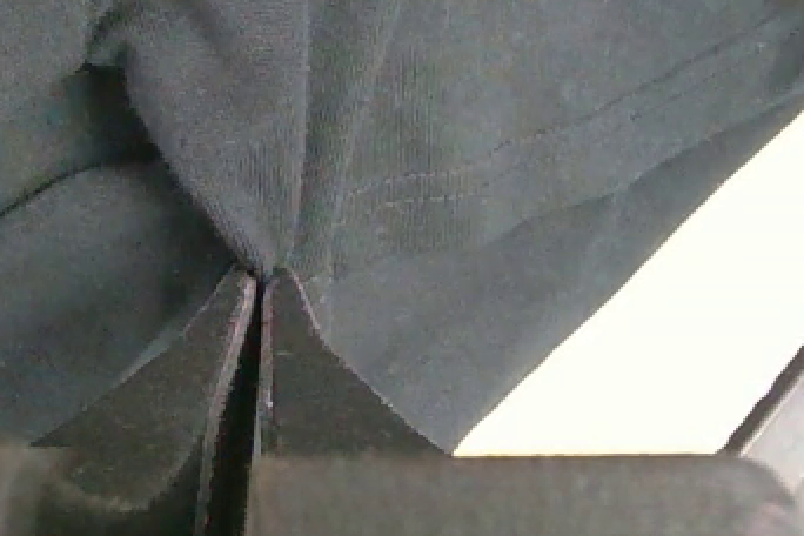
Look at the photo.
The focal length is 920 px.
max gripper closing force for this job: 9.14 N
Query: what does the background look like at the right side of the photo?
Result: it's a plain, bright white area with a bit of a grey, dark-edged thing at the far right.
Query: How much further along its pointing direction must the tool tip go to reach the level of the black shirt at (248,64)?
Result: 1.9 cm
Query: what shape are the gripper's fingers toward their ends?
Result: tapered, narrowing to a tip
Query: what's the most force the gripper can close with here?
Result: the gripper can close with at most 9.14 N.
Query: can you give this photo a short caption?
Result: gripper pinching dark stitched fabric
